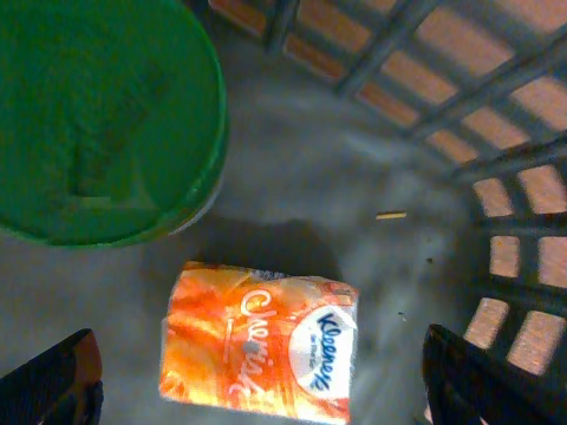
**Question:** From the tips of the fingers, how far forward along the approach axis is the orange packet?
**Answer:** Roughly 42 millimetres

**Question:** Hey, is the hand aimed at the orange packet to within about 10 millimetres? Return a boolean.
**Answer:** False

